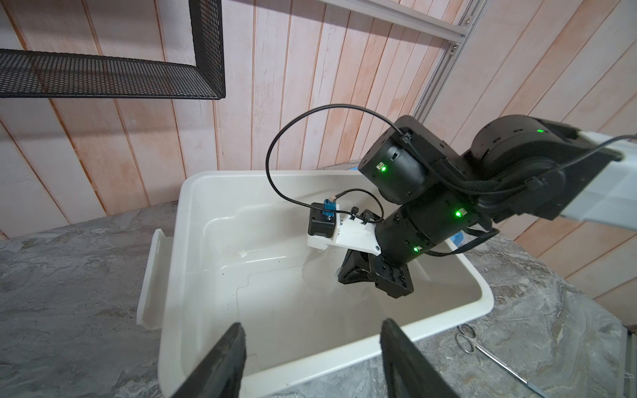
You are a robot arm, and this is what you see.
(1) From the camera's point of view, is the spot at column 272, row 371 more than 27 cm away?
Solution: Nope.
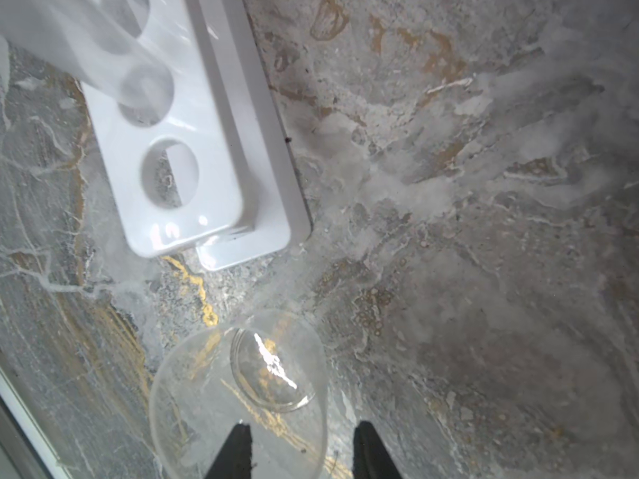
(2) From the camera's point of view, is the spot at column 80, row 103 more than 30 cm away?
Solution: Nope.
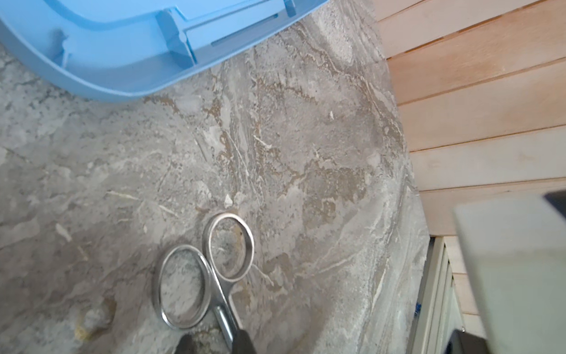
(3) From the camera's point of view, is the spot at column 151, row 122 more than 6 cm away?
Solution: Yep.
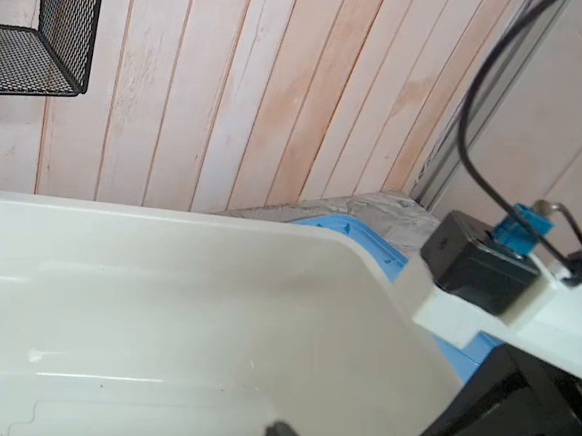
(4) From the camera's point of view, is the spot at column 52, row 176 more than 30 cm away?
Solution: Yep.
